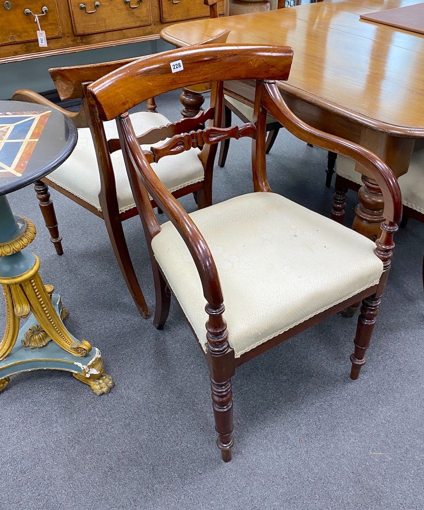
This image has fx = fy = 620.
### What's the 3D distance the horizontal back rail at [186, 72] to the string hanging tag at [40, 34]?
1.51 meters

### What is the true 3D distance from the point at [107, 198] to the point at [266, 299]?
0.54 meters

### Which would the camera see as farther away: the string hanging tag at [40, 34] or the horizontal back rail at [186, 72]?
The string hanging tag

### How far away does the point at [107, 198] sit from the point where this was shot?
1.58 meters

